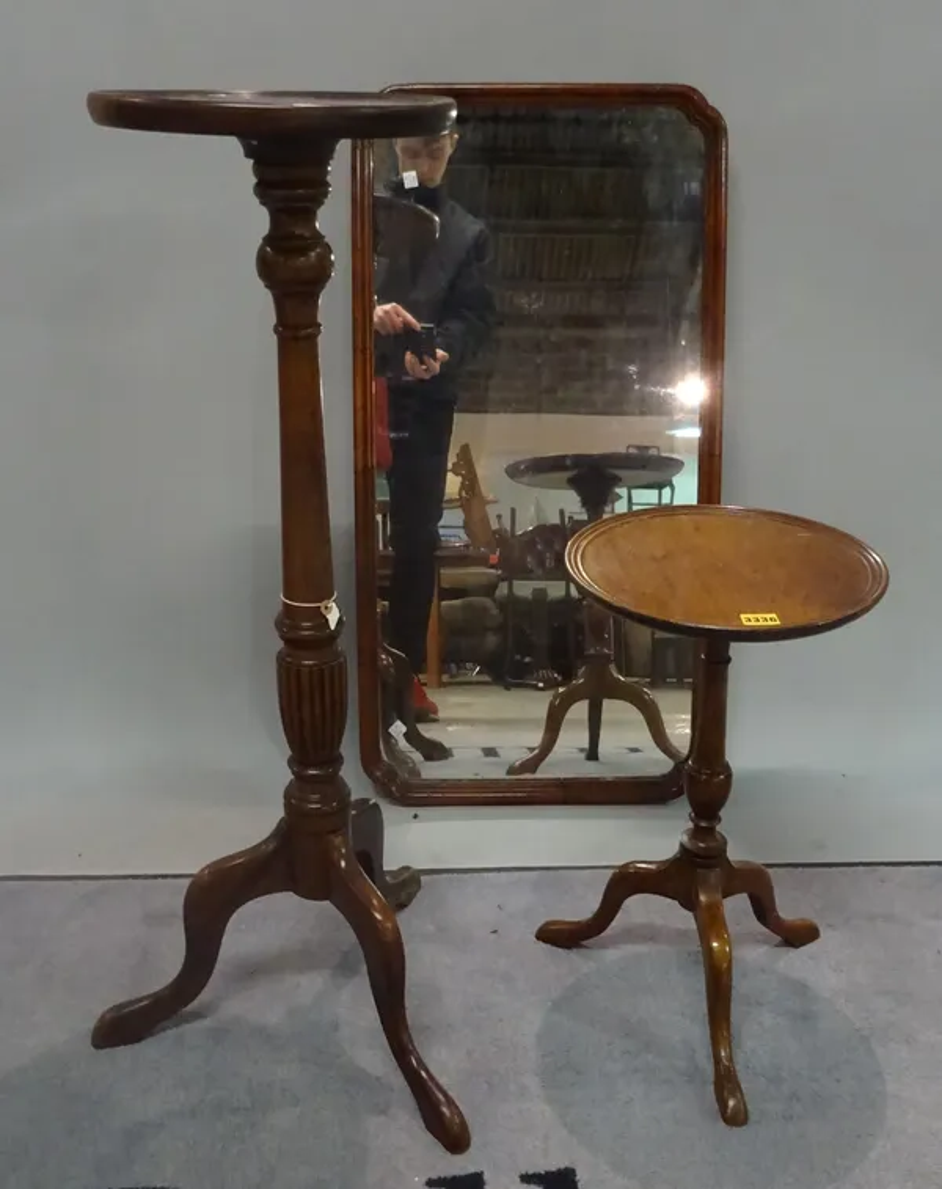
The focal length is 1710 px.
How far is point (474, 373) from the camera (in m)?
1.88
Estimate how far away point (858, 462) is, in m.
1.97
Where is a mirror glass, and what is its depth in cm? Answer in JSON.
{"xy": [533, 429], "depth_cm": 188.4}
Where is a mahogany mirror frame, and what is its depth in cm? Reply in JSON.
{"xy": [365, 423], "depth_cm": 187.7}
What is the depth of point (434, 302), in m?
1.87
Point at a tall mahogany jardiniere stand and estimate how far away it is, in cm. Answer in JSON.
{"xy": [308, 586], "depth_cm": 153.3}
